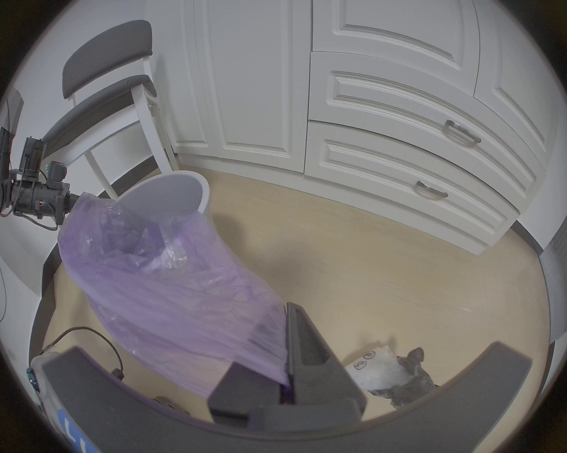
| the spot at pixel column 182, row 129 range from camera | 58.5 centimetres. |
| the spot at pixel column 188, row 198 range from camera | 25.7 centimetres. |
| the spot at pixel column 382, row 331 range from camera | 25.8 centimetres. |
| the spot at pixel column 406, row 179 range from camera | 35.2 centimetres. |
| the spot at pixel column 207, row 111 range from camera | 46.9 centimetres. |
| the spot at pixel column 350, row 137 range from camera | 35.5 centimetres. |
